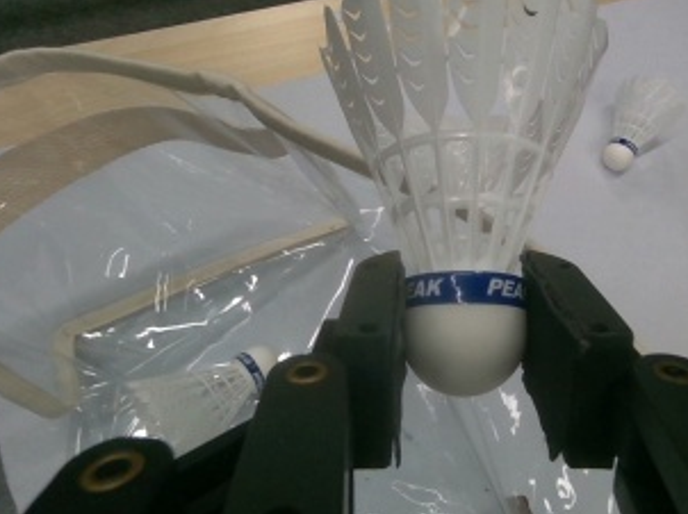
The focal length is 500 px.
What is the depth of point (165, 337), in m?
0.316
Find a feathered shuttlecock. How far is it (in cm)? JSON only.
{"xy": [187, 403], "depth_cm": 26.1}
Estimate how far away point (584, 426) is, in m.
0.077
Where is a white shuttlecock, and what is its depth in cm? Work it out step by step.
Position in the image: (650, 105)
Opposite edges: (604, 148), (668, 83)
Size in pixels = sqrt((668 - 604)^2 + (148 - 83)^2) = 91 px
Physical size: about 7.7 cm
Depth = focal length * physical size / size in pixels = 500 * 7.7 / 91 = 42.3 cm
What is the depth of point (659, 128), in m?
0.439
